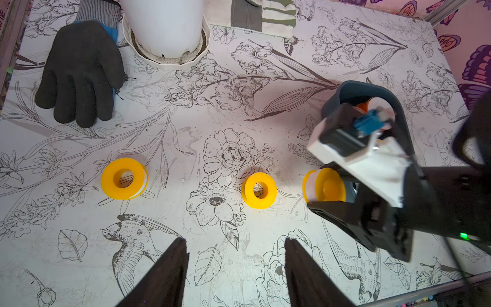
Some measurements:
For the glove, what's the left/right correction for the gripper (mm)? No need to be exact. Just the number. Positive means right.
-258
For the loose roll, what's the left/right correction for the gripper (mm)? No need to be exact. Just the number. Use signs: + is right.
39
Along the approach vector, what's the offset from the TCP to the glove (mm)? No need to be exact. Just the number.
243
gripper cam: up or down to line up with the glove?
up
